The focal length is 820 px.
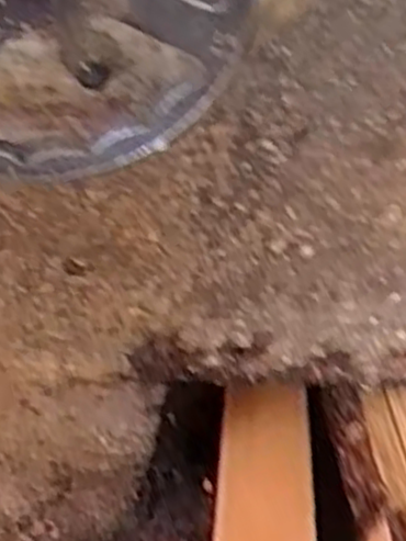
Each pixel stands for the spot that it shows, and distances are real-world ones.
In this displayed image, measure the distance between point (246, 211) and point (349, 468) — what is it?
22.3 cm

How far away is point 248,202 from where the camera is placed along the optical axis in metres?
0.418

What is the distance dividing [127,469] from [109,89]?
33.3 centimetres

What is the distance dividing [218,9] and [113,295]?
21.7 centimetres

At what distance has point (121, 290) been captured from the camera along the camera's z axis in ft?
1.510

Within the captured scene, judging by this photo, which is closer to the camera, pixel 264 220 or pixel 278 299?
pixel 264 220

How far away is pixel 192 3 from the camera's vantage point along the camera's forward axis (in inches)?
11.06

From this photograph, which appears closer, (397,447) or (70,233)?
(70,233)

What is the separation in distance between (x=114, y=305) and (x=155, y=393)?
0.092 meters

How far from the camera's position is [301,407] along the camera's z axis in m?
0.600

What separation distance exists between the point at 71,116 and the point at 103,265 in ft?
0.329

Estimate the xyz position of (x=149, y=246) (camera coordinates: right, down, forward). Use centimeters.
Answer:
(-2.9, -1.3, 43.5)

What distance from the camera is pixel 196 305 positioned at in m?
0.470

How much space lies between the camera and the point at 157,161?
0.391 meters

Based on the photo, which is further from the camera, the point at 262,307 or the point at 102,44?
the point at 262,307

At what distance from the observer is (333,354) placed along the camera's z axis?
0.520 meters

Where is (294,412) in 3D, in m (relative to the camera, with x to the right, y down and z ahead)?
(0.065, 0.100, 0.598)

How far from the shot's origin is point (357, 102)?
1.236 feet

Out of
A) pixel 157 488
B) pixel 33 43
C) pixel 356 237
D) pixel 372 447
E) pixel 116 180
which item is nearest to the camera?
pixel 33 43

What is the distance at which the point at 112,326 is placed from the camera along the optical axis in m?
0.481

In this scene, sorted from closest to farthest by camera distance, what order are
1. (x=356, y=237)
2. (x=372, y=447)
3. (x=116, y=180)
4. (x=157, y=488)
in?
(x=116, y=180), (x=356, y=237), (x=372, y=447), (x=157, y=488)

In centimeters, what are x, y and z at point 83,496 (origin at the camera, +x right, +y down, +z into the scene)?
(-9.0, 16.9, 62.0)

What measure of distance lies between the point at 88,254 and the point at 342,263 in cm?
14.1
